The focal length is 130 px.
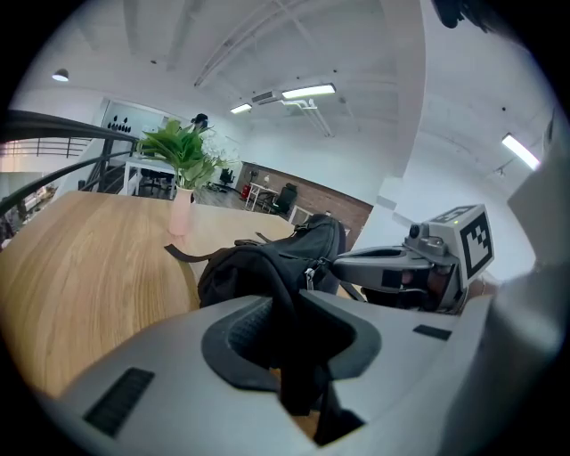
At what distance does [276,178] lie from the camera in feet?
13.355

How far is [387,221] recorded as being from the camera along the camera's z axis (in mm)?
2295

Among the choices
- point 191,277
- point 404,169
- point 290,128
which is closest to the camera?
point 191,277

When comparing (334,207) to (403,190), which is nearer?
(403,190)

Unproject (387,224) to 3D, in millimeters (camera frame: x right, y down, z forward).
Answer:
(2039, -44, 2295)

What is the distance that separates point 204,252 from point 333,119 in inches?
159.97

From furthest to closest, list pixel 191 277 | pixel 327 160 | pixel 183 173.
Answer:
pixel 327 160 > pixel 183 173 > pixel 191 277

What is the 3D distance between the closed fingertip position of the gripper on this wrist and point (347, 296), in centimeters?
34.8

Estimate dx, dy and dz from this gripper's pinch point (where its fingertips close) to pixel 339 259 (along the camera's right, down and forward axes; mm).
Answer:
(54, -16, 34)

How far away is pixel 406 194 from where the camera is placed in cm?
203.2

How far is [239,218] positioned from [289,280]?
57.8 centimetres

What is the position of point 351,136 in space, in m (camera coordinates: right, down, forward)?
(1.605, -2.197, 2.711)

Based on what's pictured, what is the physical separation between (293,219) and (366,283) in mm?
3181

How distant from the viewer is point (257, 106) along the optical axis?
3.244 m

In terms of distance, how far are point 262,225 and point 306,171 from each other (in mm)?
3226

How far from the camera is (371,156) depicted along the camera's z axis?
2.479 meters

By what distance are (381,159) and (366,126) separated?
92.8 cm

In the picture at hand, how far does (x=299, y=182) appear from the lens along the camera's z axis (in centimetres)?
362.7

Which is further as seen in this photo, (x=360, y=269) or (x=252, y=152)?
(x=252, y=152)

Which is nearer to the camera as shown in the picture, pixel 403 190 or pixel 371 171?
pixel 403 190

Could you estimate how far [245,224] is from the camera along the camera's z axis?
0.585m

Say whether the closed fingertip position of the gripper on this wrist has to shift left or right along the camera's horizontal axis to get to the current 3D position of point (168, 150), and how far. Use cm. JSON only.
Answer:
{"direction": "left", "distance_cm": 24.9}

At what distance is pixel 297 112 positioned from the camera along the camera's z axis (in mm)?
3039

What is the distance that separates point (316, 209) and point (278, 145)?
2529 mm

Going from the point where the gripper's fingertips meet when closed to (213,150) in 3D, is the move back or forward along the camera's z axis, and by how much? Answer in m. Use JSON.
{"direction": "forward", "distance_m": 0.139}

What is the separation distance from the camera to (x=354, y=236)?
2.832 metres

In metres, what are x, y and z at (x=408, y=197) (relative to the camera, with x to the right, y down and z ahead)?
(2.357, -0.572, 2.013)
